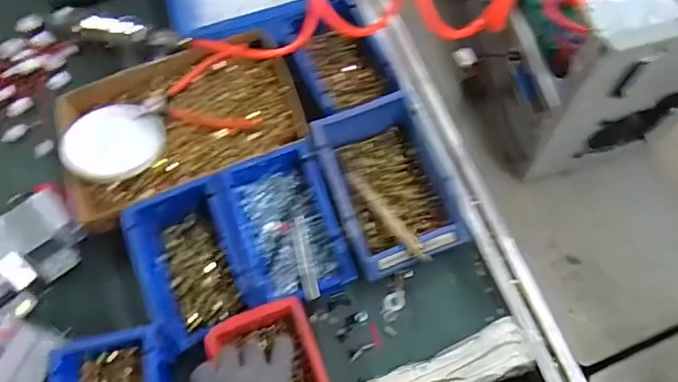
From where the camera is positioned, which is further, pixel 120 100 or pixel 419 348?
pixel 120 100

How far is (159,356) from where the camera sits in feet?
1.73

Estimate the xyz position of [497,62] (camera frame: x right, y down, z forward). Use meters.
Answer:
(0.216, -0.175, 0.698)

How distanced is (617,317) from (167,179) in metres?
0.54

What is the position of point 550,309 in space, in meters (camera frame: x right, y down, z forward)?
(0.246, 0.138, 0.593)

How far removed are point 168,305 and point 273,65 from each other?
0.986 ft

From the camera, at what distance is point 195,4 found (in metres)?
0.70

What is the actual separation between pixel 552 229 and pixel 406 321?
0.21m

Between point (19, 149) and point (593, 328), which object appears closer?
point (593, 328)

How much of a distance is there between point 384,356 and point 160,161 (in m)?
0.34

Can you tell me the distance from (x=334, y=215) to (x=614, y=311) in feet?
1.11

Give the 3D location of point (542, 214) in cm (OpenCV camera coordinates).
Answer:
(24.7, 2.9, 61.7)

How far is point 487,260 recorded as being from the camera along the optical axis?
0.62 m

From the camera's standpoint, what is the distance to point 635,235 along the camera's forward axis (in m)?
0.59

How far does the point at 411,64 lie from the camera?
0.72m

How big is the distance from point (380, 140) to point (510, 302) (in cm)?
24.5

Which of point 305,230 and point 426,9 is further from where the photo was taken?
point 305,230

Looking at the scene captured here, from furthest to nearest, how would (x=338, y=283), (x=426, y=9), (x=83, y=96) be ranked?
1. (x=83, y=96)
2. (x=338, y=283)
3. (x=426, y=9)

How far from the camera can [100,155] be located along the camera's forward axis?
0.62 meters

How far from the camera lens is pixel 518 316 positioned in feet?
1.94

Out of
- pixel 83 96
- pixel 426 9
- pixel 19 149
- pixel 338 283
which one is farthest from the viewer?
pixel 19 149

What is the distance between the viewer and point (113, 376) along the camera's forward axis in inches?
21.87

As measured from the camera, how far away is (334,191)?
22.17 inches
